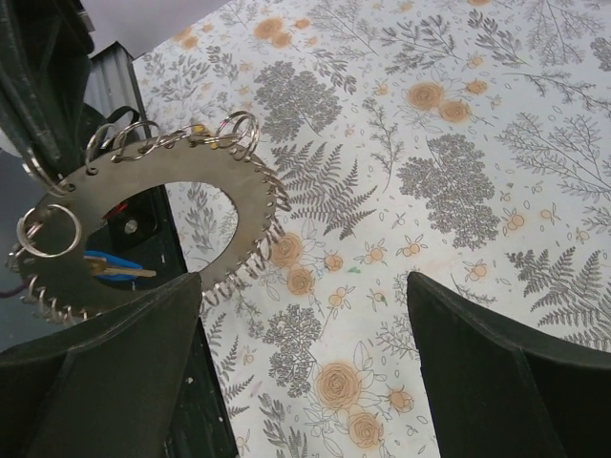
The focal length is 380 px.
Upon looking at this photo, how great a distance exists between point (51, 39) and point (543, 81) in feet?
1.42

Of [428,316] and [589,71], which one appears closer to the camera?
[428,316]

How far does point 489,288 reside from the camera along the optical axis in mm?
327

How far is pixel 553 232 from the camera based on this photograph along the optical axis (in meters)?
0.33

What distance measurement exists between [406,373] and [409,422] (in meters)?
0.04

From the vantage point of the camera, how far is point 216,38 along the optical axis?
592mm

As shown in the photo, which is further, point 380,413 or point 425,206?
point 425,206

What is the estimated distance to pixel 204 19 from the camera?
0.62 meters

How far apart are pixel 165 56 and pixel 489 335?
26.66 inches

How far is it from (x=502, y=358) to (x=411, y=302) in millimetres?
65

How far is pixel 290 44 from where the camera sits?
533mm

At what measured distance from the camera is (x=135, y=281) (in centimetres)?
44.8

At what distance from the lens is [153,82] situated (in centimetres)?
59.8

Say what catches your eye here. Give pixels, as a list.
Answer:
- blue-headed key (107, 267)
- keyring (143, 196)

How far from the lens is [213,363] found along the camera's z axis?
0.38 metres

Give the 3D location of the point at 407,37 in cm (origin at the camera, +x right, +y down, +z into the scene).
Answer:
(12.8, -24.7, 47.1)

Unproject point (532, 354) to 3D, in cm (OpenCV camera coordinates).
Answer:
(4.2, 2.3, 6.9)

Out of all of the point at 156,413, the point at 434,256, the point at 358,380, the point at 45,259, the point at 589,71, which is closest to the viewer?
the point at 156,413
